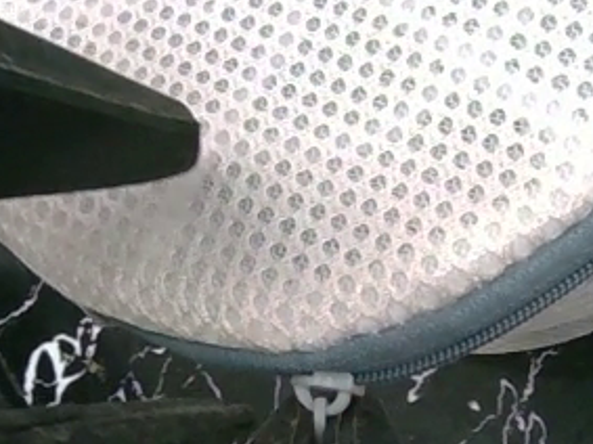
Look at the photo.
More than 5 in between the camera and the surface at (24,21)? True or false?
true
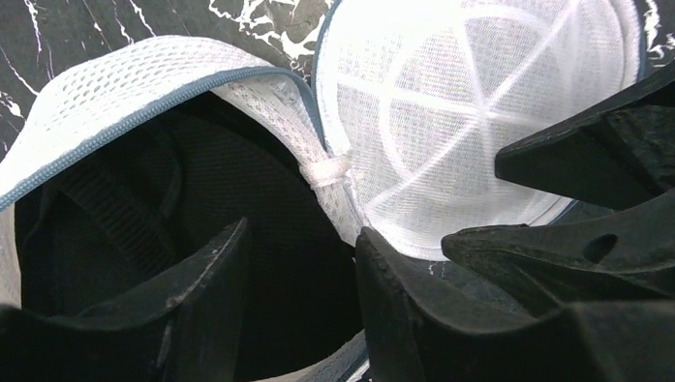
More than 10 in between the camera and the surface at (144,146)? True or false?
false
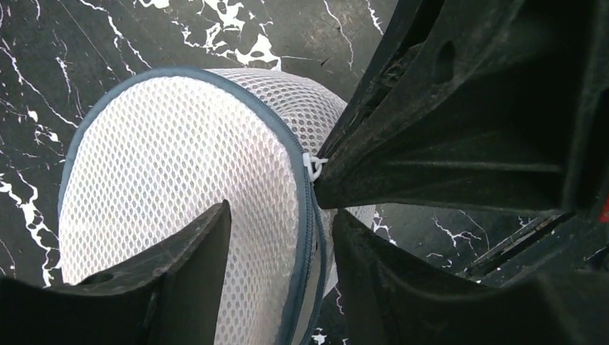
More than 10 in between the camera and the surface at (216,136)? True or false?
false
